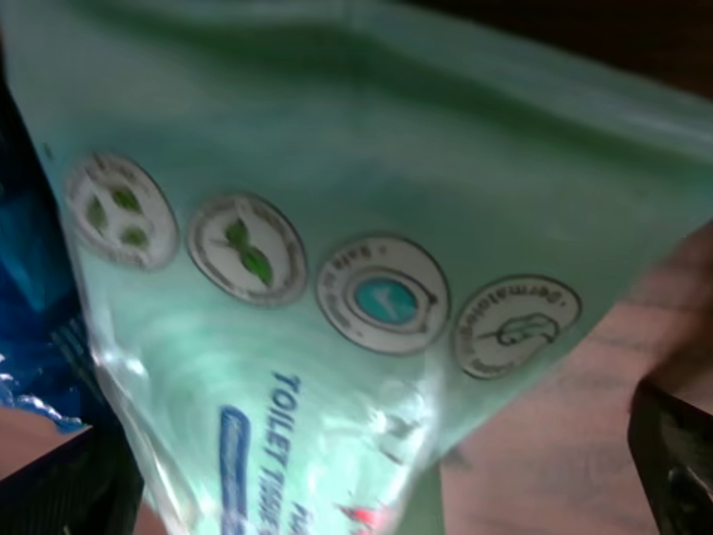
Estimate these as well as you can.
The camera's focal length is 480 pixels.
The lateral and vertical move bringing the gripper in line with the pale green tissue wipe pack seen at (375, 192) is one millimetre to the right and fifty-three millimetres up.
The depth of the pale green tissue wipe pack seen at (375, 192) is sixty-four millimetres.
